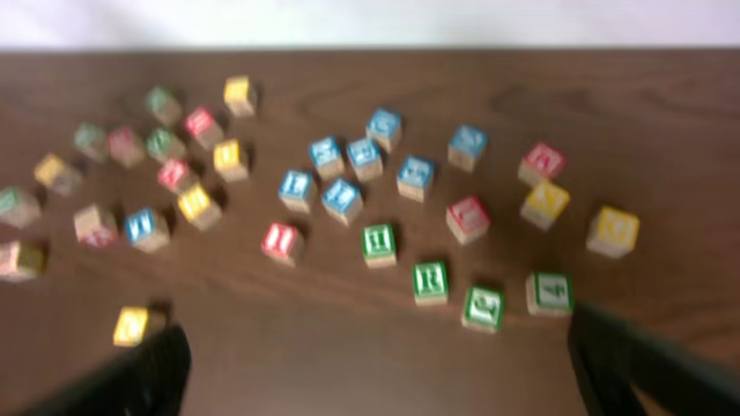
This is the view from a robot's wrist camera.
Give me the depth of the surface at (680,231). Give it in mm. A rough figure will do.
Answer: approximately 356 mm
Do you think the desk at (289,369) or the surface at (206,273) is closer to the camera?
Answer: the desk at (289,369)
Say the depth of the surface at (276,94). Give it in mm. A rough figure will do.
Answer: approximately 507 mm
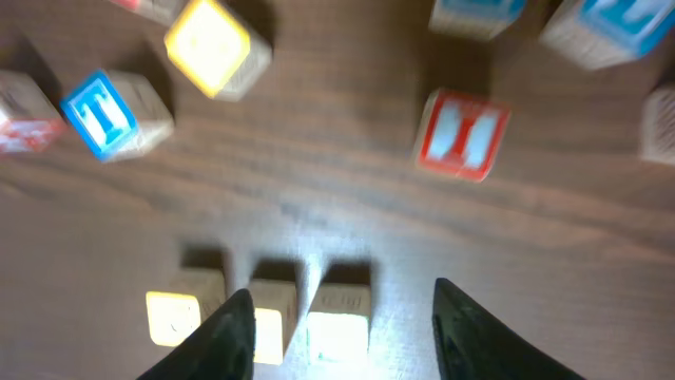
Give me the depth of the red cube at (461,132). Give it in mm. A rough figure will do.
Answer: approximately 139 mm
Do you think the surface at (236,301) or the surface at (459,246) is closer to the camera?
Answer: the surface at (236,301)
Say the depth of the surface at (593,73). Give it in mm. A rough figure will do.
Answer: approximately 155 mm
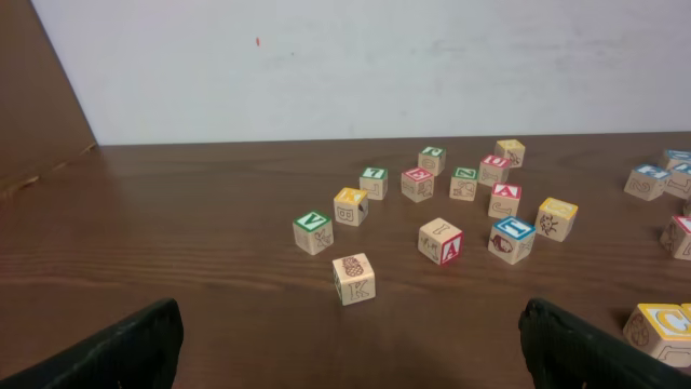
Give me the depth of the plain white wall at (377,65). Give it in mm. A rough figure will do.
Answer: approximately 558 mm
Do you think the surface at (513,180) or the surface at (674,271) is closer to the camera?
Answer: the surface at (674,271)
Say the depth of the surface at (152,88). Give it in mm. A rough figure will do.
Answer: approximately 609 mm
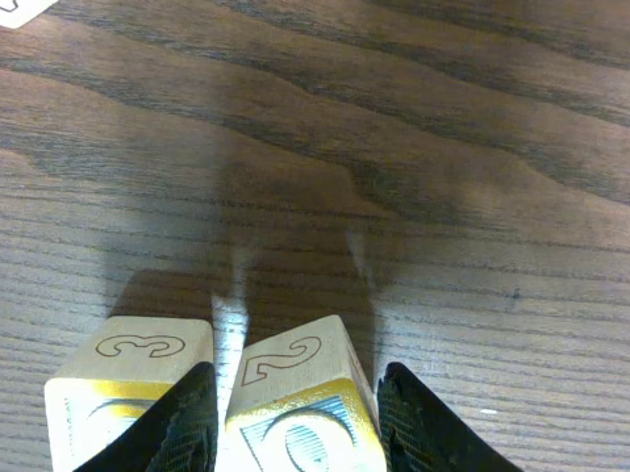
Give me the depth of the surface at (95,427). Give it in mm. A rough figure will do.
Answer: approximately 85 mm
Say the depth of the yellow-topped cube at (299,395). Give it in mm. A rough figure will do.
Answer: approximately 86 mm
